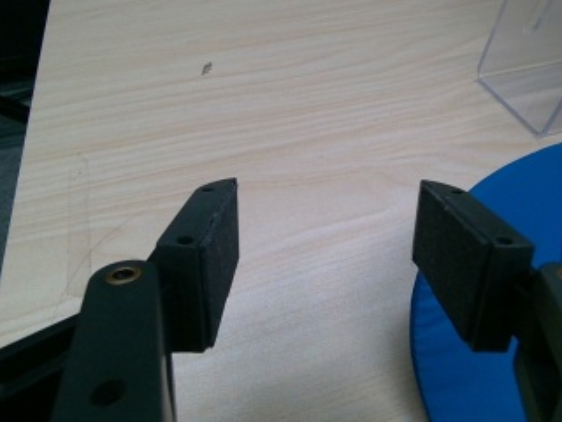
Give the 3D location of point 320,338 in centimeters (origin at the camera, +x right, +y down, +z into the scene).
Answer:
(1.6, 5.0, 14.8)

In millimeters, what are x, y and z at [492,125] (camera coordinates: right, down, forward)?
(128, -51, 221)

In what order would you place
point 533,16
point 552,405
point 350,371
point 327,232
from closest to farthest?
point 552,405 → point 350,371 → point 327,232 → point 533,16

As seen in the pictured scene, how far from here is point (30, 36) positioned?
3.726 feet

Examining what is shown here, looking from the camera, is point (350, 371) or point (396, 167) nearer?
point (350, 371)

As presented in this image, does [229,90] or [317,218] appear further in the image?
[229,90]

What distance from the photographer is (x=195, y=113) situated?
0.238 m

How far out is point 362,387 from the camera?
136mm

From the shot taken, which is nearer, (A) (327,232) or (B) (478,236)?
(B) (478,236)

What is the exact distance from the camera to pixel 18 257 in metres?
0.179

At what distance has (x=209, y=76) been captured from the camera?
263 mm

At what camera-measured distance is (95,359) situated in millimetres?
55

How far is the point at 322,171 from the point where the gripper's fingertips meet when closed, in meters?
0.098

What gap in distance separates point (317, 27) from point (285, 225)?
0.195 m

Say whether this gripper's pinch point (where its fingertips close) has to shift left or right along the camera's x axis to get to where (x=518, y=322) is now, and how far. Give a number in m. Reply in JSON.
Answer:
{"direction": "right", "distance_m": 0.036}

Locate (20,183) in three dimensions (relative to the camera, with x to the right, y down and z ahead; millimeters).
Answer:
(-136, -14, 207)

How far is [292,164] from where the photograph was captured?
0.208m

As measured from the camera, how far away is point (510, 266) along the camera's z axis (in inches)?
2.85

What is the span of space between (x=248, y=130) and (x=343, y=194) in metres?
0.072

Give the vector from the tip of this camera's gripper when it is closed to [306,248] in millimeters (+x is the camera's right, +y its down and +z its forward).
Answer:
(1, 22, 67)

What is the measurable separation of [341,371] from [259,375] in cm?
3.1

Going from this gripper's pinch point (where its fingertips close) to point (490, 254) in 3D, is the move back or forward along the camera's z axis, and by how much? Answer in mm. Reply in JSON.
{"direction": "back", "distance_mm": 35}

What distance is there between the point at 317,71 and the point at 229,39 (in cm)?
7.8

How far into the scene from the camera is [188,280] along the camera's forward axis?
0.256 ft

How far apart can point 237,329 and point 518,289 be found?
10.7cm

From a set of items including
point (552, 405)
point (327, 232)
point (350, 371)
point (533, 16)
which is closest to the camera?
point (552, 405)

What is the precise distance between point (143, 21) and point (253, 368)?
0.290 m
